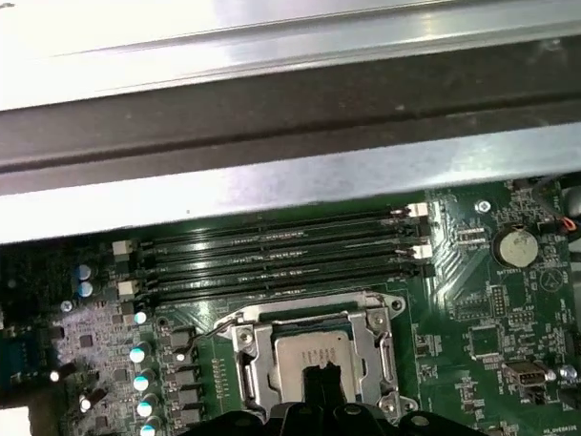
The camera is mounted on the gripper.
Operator: distance camera the spot at pixel (x=378, y=43)
Answer in m. Answer in JSON.
Robot: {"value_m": 0.225}
Operator: distance camera the spot at pixel (x=200, y=15)
Answer in m. Answer in JSON.
Robot: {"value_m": 0.227}
Operator: distance camera the spot at pixel (x=158, y=229)
Answer in m. Answer in JSON.
Robot: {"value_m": 0.200}
Operator: distance camera the spot at pixel (x=114, y=262)
Answer in m. Answer in JSON.
Robot: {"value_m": 0.203}
Operator: distance camera the spot at pixel (x=207, y=383)
Answer in m. Answer in JSON.
Robot: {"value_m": 0.202}
Operator: distance camera the spot at pixel (x=322, y=396)
Answer in m. Answer in JSON.
Robot: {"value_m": 0.124}
